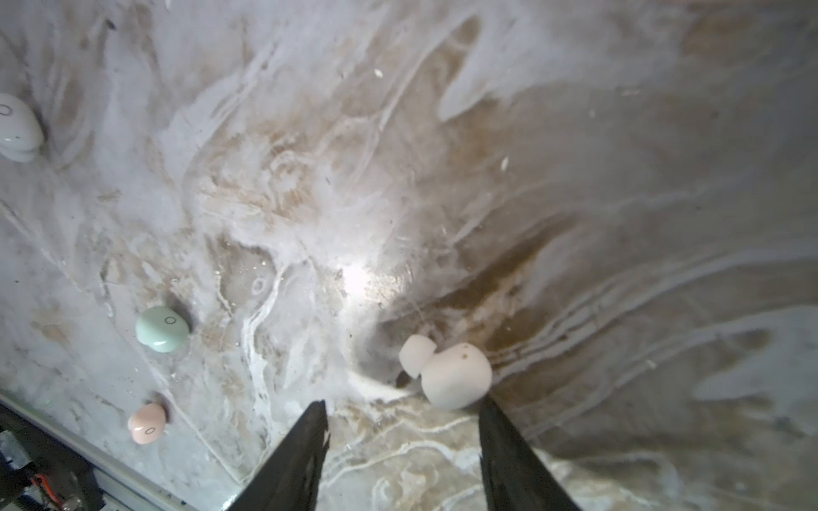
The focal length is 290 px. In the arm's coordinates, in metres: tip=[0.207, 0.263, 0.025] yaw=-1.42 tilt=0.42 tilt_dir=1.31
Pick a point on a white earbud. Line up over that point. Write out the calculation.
White earbud: at (456, 376)
Going straight down, the gripper lands at: (411, 392)
Offset right in the image ≈ 0.016 m
Offset up in the image ≈ 0.014 m
Image right, in the arm's axes = (cos(yaw), sin(yaw)) = (cos(-1.42), sin(-1.42)) = (0.150, -0.989)
Image up, in the arm's axes = (-sin(yaw), cos(yaw)) = (0.989, 0.150)
Move = offset right · image right + offset up · image up = 0.016 · (0.150, -0.989) + 0.014 · (0.989, 0.150) = (0.016, -0.014) m
Goal = tip + move = (0.207, 0.263) + (0.016, -0.014) = (0.223, 0.249) m
Length of the move = √(0.016² + (-0.014)²) = 0.021 m
Lined up to begin with (within 0.02 m)? 0.021 ≥ 0.02, so no
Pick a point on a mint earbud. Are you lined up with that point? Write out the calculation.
Mint earbud: at (161, 329)
Going straight down, the gripper lands at: (411, 392)
Offset right in the image ≈ -0.112 m
Offset up in the image ≈ 0.008 m
Image right, in the arm's axes = (cos(yaw), sin(yaw)) = (cos(-1.42), sin(-1.42)) = (0.150, -0.989)
Image up, in the arm's axes = (-sin(yaw), cos(yaw)) = (0.989, 0.150)
Move = offset right · image right + offset up · image up = -0.112 · (0.150, -0.989) + 0.008 · (0.989, 0.150) = (-0.009, 0.112) m
Goal = tip + move = (0.207, 0.263) + (-0.009, 0.112) = (0.198, 0.375) m
Length of the move = √((-0.009)² + 0.112²) = 0.112 m
Lined up (within 0.02 m)? 0.112 ≥ 0.02, so no
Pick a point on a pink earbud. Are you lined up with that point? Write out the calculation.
Pink earbud: at (147, 423)
Going straight down, the gripper lands at: (411, 392)
Offset right in the image ≈ -0.149 m
Offset up in the image ≈ -0.056 m
Image right, in the arm's axes = (cos(yaw), sin(yaw)) = (cos(-1.42), sin(-1.42)) = (0.150, -0.989)
Image up, in the arm's axes = (-sin(yaw), cos(yaw)) = (0.989, 0.150)
Move = offset right · image right + offset up · image up = -0.149 · (0.150, -0.989) + (-0.056) · (0.989, 0.150) = (-0.078, 0.139) m
Goal = tip + move = (0.207, 0.263) + (-0.078, 0.139) = (0.129, 0.402) m
Length of the move = √((-0.078)² + 0.139²) = 0.159 m
Lined up (within 0.02 m)? 0.159 ≥ 0.02, so no
